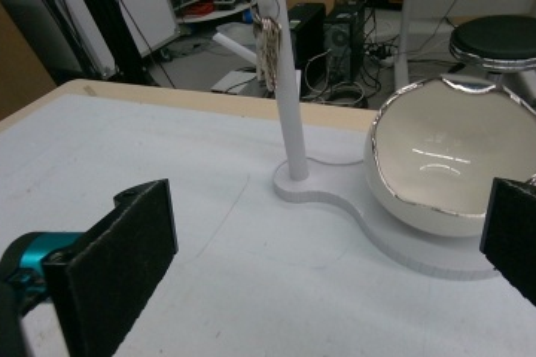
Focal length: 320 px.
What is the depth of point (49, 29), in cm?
181.2
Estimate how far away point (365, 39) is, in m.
2.002
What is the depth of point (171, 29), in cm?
241.7
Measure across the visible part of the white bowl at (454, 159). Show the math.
True size ≈ 13.1 cm
Edge pixels: (390, 213), (511, 92)
Apparent size = sqrt((511 - 390)^2 + (213 - 92)^2) = 171 px
